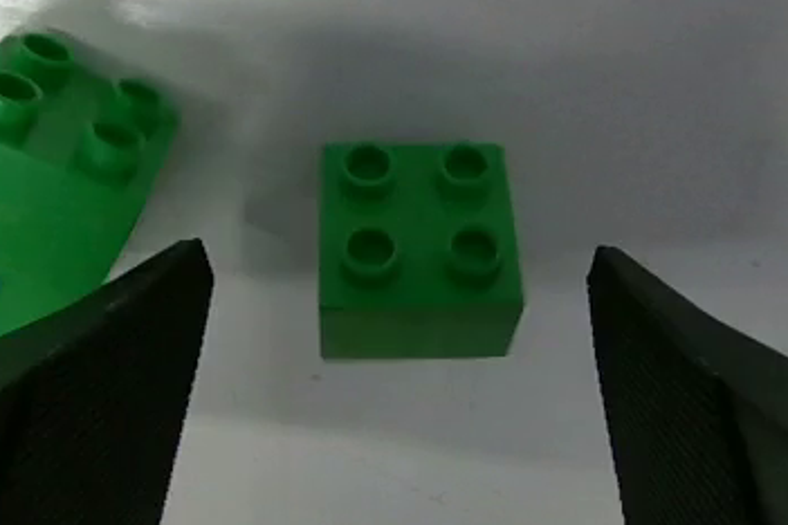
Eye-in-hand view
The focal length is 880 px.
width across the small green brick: 3cm.
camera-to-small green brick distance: 14cm.
